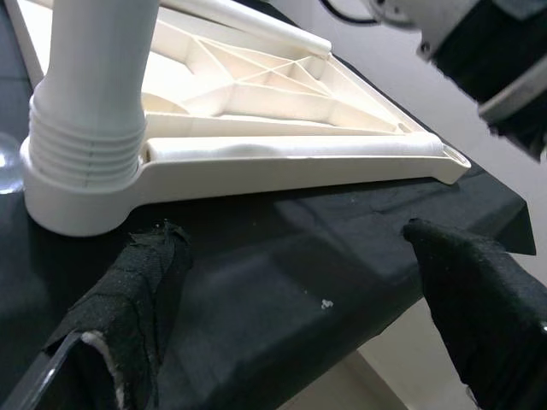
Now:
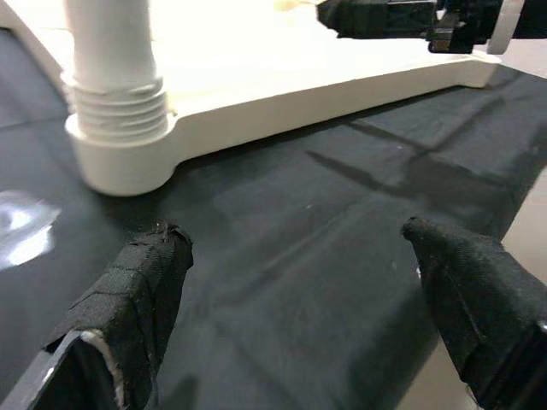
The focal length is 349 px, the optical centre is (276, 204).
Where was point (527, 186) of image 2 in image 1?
hidden
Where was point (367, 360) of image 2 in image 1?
[282, 355]
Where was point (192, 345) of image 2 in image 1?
hidden
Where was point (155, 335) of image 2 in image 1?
on the gripper
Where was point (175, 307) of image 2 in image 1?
on the gripper
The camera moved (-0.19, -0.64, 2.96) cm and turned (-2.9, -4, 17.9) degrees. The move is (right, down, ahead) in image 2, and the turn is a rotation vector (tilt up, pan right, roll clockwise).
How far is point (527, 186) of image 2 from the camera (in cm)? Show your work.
Same point in image 1: hidden, so can't triangulate
Depth: about 30.9 cm
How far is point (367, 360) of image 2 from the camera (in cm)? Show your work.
Same point in image 1: (282, 355)
Lens distortion: small
Without the rotation = (282, 355) rotated by (2.9, 4, -17.9) degrees = (349, 323)
Parallax in y = 323 - 360 = -37 px
Pixels from centre = 323 - 204 = 119 px
Depth = (focal length * move down - pixels from centre * move ahead) / parallax = (349 * (-0.64) - 119 * 2.96) / (-37) = (-223.36 - 352.24) / (-37) = -575.6 / (-37) = 15.6 cm
